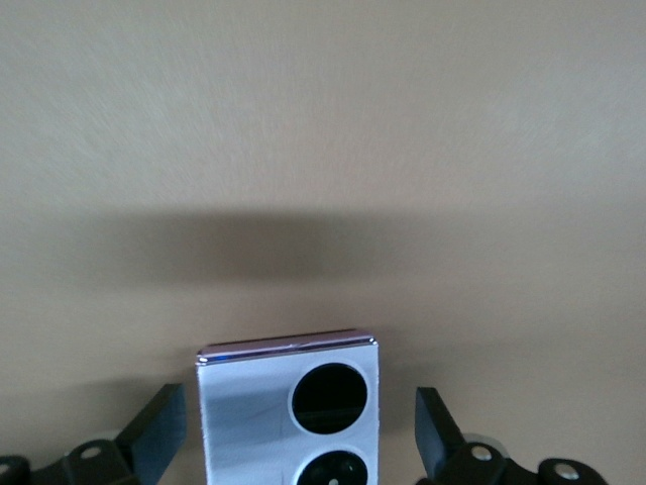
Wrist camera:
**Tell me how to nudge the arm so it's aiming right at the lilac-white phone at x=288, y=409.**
0.2in left, 0.1in down.

